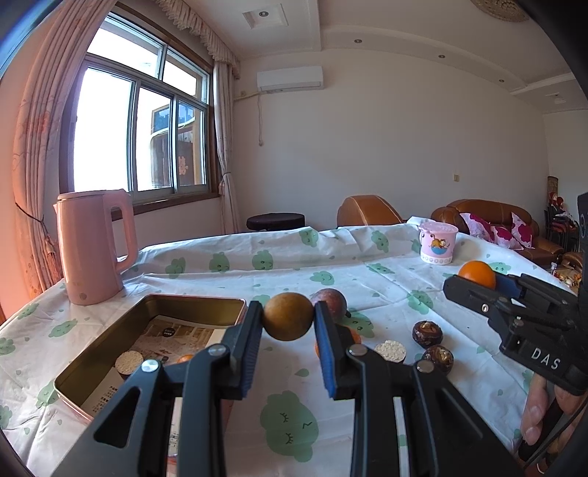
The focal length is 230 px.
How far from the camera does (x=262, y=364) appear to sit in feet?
0.686

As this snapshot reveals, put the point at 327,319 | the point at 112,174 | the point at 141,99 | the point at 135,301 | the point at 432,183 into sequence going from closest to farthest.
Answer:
the point at 327,319 → the point at 135,301 → the point at 112,174 → the point at 141,99 → the point at 432,183

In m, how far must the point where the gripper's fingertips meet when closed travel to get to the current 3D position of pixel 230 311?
0.154

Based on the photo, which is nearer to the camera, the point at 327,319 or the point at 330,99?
the point at 327,319

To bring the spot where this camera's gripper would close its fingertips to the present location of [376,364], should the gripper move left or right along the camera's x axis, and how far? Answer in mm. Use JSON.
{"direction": "right", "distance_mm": 32}

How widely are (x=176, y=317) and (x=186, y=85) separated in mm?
2544

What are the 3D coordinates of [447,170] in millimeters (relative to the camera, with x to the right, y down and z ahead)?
(2017, -1022, 2167)

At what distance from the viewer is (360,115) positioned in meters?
2.180

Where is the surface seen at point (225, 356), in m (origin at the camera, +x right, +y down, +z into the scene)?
(-0.023, 0.039, 0.075)

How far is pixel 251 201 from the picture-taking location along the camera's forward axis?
8.660 ft

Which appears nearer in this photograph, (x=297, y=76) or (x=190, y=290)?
(x=190, y=290)

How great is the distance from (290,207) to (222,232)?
837mm

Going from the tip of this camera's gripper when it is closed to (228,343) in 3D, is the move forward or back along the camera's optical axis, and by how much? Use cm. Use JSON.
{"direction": "back", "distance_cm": 4.6}

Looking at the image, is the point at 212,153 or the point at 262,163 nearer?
the point at 212,153

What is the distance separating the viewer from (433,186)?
2270 mm

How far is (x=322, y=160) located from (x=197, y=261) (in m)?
2.306

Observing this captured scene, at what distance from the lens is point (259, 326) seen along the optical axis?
103 mm

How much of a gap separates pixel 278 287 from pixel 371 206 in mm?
1281

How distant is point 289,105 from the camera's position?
2.263 m

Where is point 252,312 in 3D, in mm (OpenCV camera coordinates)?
(-17, 30, 106)

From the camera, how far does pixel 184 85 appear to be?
66.98 inches

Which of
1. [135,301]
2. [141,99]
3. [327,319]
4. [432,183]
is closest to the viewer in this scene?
[327,319]

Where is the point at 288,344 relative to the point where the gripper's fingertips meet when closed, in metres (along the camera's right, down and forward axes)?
(0.001, 0.071, 0.110)

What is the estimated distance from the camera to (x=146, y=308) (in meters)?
0.257

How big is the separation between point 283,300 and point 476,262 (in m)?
0.142

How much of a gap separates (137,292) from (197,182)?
6.852ft

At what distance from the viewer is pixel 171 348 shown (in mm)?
224
